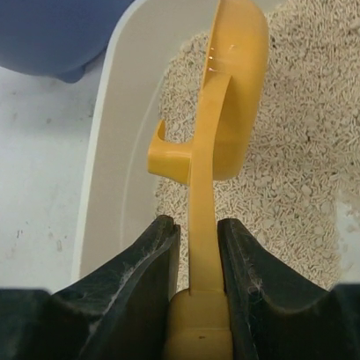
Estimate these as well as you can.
The yellow scoop at <225, 106> nearer to the lens than pixel <213, 234>? Answer: no
Pixel <27, 221> nearer to the lens than pixel <352, 224>? Answer: no
Pixel <1, 202> nearer to the lens than pixel <286, 173>? Answer: no
Pixel <342, 330> nearer to the lens than pixel <189, 21>? Answer: yes
How far is it from pixel <27, 221> over to the yellow scoop at <225, 106>? Tell me briefly. Answer: Looks like 33.0 centimeters.
